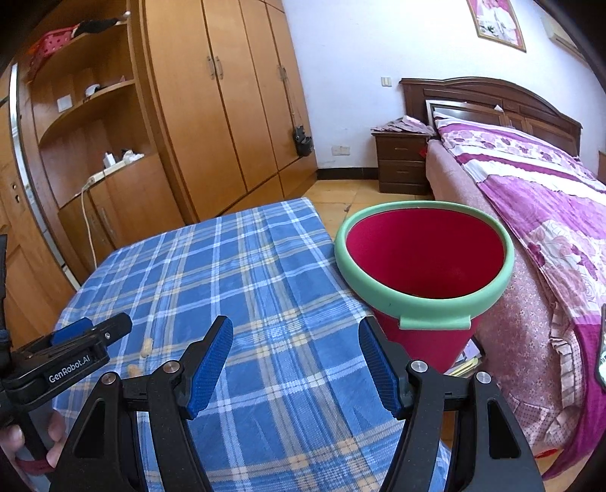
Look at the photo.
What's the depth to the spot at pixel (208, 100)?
88.4 cm
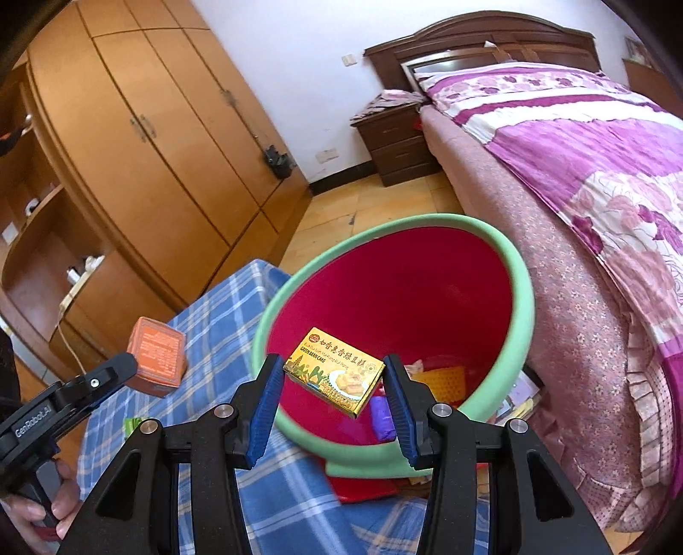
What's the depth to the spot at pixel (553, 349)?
25.7 cm
